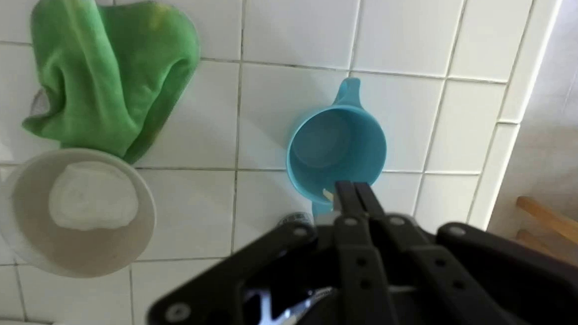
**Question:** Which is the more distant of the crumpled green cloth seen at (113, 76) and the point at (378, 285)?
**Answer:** The crumpled green cloth seen at (113, 76), it's more distant.

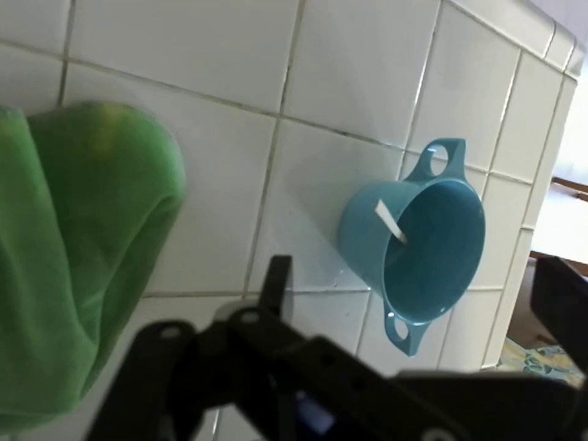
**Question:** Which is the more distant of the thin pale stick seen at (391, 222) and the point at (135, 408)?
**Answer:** The thin pale stick seen at (391, 222), it's more distant.

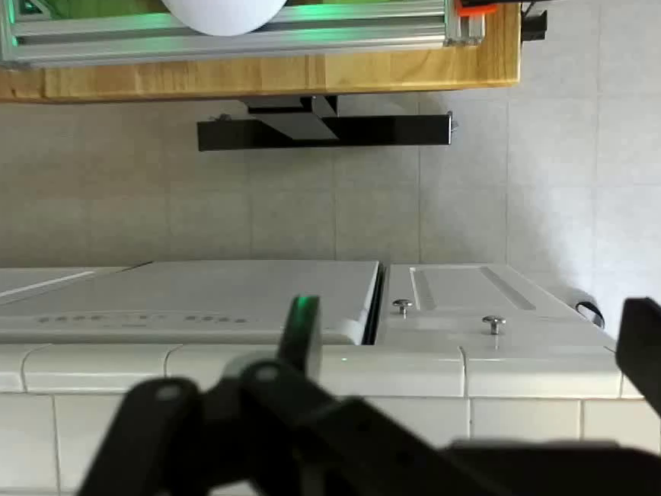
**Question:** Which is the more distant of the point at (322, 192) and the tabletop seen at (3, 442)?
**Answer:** The point at (322, 192), it's more distant.

